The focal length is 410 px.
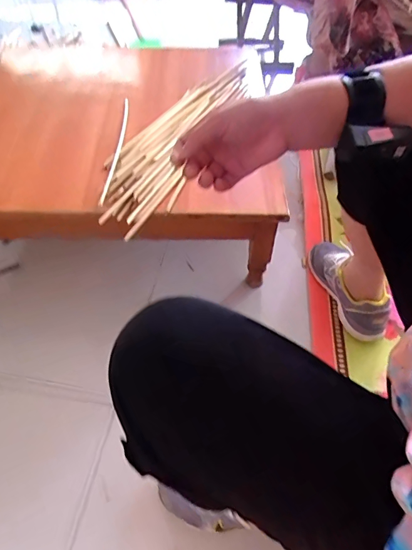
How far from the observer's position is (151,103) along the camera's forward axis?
0.99 metres

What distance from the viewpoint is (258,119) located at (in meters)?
0.40

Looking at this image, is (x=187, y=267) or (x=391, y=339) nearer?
(x=391, y=339)

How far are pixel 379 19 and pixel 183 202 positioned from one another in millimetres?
1133

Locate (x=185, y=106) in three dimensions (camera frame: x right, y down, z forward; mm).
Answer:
(-45, -364, 882)

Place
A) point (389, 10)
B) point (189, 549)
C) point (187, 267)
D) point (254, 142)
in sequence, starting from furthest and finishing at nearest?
1. point (389, 10)
2. point (187, 267)
3. point (189, 549)
4. point (254, 142)

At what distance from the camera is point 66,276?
877mm

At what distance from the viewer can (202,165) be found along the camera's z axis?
1.459ft

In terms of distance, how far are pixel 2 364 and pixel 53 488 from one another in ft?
0.91

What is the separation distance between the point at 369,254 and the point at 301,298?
0.39 metres

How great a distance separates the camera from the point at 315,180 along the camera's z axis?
3.418ft

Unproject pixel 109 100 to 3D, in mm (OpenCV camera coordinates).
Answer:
(-223, -405, 950)

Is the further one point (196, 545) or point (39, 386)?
point (39, 386)

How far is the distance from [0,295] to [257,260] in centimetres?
56.2

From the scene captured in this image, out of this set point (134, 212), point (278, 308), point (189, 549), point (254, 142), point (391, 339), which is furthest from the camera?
point (278, 308)

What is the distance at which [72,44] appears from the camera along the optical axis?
1.66m

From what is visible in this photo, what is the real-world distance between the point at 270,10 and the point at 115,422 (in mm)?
1548

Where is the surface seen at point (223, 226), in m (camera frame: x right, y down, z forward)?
(0.033, -0.089, 0.751)

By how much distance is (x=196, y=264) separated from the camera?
0.92 m

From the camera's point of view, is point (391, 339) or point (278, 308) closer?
point (391, 339)

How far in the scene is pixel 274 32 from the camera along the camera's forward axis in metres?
1.58

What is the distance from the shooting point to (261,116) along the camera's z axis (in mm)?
398
